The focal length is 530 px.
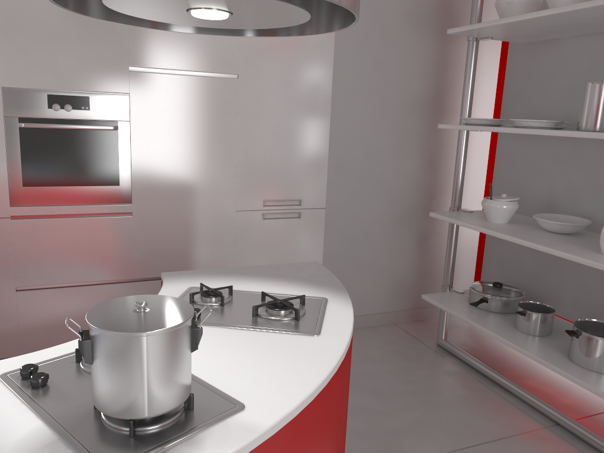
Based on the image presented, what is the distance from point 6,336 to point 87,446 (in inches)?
90.9

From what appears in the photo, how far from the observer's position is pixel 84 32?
8.78ft

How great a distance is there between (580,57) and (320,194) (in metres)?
1.63

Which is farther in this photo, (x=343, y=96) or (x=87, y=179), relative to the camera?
(x=343, y=96)

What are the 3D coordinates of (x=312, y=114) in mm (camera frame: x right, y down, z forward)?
(64, -691, 3251)

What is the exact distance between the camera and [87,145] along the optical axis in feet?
9.16

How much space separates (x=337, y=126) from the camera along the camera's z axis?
3335 millimetres

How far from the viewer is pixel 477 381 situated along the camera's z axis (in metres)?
3.01

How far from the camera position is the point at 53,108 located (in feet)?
8.79

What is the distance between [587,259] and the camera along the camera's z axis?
2152mm

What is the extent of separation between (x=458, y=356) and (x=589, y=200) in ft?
3.93

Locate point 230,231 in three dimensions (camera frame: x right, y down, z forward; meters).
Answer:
(-0.43, 0.03, 3.20)

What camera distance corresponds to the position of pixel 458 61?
3.59 metres

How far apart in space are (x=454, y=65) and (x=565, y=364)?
212cm

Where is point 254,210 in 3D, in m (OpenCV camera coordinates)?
(-0.29, -0.10, 3.24)

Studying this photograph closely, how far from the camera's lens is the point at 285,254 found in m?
3.38

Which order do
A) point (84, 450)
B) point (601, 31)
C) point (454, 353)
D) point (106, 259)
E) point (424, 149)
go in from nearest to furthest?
point (84, 450) < point (601, 31) < point (106, 259) < point (454, 353) < point (424, 149)

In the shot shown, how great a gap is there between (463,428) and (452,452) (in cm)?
22

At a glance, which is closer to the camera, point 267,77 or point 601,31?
point 601,31

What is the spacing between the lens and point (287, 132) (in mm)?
3212

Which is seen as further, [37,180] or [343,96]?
[343,96]

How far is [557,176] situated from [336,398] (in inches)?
89.3

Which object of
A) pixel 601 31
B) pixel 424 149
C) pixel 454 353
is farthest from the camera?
pixel 424 149
